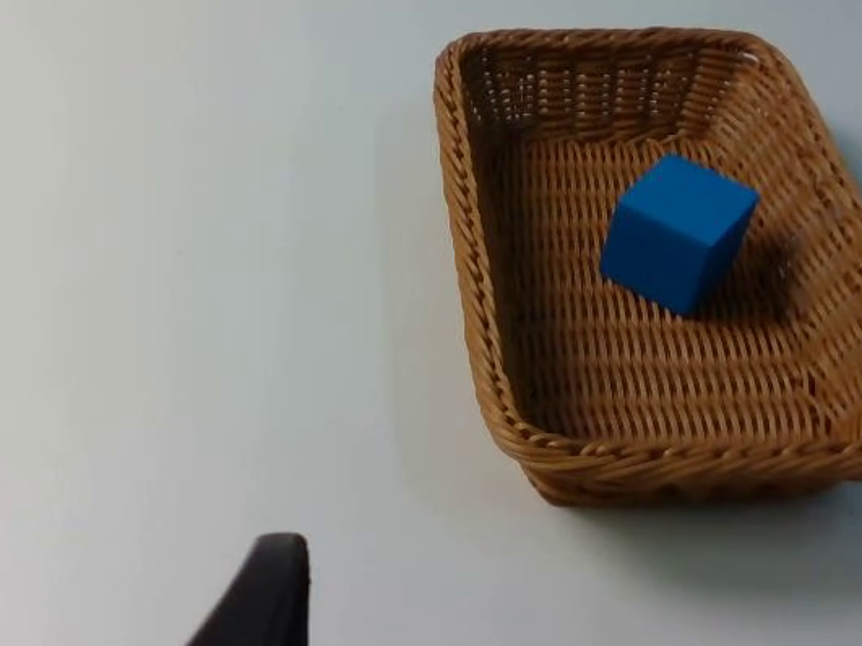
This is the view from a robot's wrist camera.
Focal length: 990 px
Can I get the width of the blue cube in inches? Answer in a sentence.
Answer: The blue cube has a width of 2.6 inches.
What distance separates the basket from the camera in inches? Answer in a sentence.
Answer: The z-distance from the camera to the basket is 18.8 inches.
